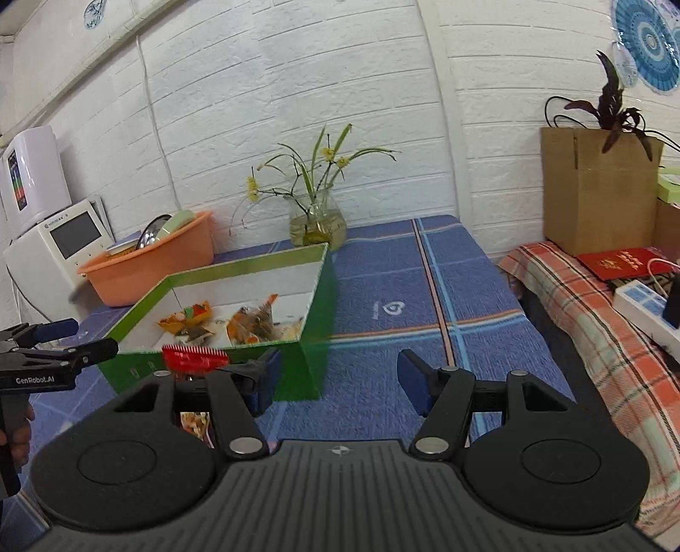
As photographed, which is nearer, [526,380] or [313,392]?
[526,380]

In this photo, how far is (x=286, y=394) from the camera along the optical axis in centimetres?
26.7

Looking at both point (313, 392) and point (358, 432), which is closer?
point (358, 432)

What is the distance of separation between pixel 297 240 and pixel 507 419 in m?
0.552

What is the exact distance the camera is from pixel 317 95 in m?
0.579

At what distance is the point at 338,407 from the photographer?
256 millimetres

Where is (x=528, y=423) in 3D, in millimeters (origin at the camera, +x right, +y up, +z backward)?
(42, -34, -57)

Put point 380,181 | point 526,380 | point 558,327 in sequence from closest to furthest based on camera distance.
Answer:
point 526,380, point 558,327, point 380,181

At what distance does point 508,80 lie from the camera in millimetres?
501

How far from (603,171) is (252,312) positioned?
62.9cm

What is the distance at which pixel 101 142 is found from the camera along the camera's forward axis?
66.0cm

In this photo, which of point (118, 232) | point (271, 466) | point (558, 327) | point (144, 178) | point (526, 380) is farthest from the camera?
point (118, 232)

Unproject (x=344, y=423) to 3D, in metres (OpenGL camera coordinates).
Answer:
(0.003, -0.120, -0.237)

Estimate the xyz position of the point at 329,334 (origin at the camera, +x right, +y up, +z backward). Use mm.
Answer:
(-13, -64, -337)

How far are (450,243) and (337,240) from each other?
0.203 m

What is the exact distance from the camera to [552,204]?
561 millimetres

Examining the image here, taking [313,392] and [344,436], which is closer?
[344,436]

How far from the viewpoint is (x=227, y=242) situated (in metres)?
0.759

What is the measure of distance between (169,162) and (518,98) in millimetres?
825

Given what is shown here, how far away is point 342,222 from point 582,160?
18.59 inches

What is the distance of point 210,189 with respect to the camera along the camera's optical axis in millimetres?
700

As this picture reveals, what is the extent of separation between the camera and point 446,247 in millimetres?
500

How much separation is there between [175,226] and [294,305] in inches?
12.11
